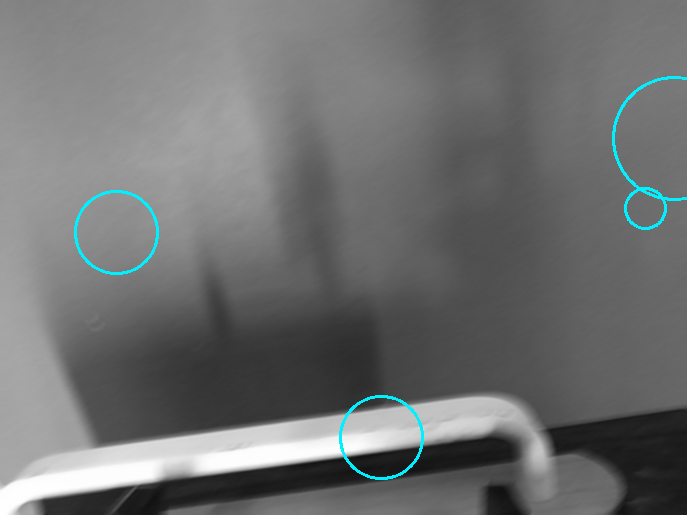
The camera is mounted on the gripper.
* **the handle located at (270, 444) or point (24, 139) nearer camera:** the handle located at (270, 444)
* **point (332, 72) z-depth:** 257 mm
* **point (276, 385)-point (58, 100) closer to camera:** point (58, 100)
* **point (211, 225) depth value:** 278 mm
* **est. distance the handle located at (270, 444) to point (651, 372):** 244 mm
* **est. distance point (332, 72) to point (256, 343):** 145 mm
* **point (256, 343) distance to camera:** 297 mm
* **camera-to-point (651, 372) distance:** 300 mm
